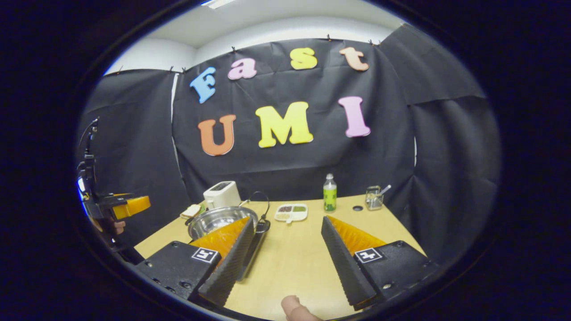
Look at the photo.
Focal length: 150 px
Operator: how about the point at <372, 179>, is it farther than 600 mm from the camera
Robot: Yes
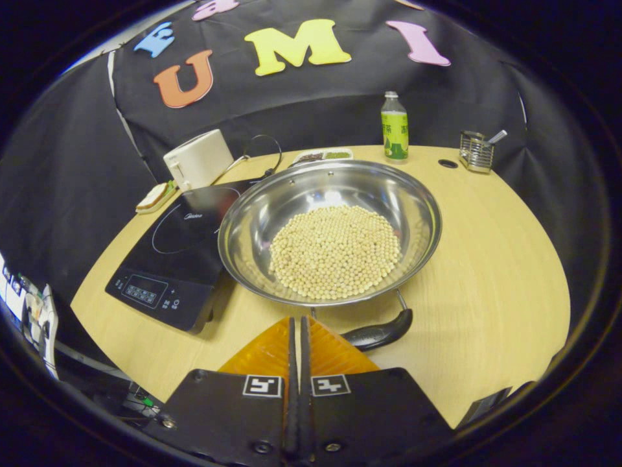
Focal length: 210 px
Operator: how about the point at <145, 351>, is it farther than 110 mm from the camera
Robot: Yes
